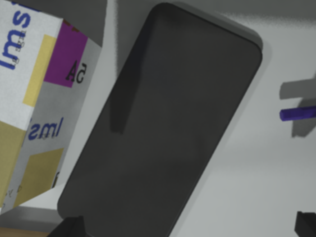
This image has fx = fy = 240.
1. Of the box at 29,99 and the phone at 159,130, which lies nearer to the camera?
the box
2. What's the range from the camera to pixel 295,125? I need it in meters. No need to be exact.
0.14 meters
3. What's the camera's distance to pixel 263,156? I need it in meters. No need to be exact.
0.14 meters
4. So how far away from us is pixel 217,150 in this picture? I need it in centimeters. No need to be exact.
15 centimeters
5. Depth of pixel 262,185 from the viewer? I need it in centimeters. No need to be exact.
14 centimeters
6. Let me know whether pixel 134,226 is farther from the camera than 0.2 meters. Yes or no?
no
